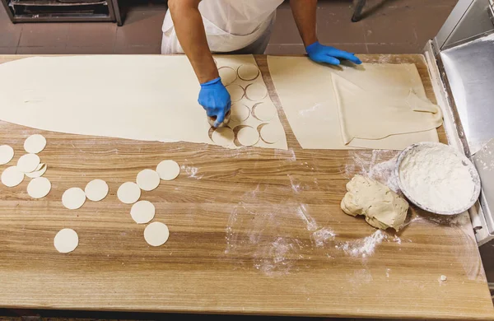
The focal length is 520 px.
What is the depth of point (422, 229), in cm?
155.7
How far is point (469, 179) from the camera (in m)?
1.573
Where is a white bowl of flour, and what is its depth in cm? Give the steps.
Pixel: (437, 178)
Edges: (398, 157), (477, 198)
Size in pixels = sqrt((477 - 398)^2 + (198 - 157)^2) = 89 px
True size ≈ 27.6 cm
Depth = focal length * true size / size in pixels = 520 * 27.6 / 89 = 161.3 cm
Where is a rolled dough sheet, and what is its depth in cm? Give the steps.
Pixel: (322, 100)
Edges: (277, 92), (435, 130)
Size in pixels = sqrt((435 - 277)^2 + (130 - 92)^2) = 163 px
True size ≈ 55.9 cm
Depth = focal length * true size / size in pixels = 520 * 55.9 / 163 = 178.3 cm
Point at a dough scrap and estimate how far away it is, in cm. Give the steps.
Pixel: (375, 203)
Edges: (347, 188), (404, 219)
Size in pixels = sqrt((404 - 347)^2 + (219 - 188)^2) = 65 px
True size ≈ 19.2 cm
Depth = focal length * true size / size in pixels = 520 * 19.2 / 65 = 153.6 cm
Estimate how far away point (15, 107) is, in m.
1.709
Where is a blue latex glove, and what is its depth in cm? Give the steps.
Pixel: (329, 54)
Edges: (305, 49), (361, 62)
Size in pixels = sqrt((361 - 305)^2 + (62 - 49)^2) = 57 px
True size ≈ 20.2 cm
Depth = focal length * true size / size in pixels = 520 * 20.2 / 57 = 184.3 cm
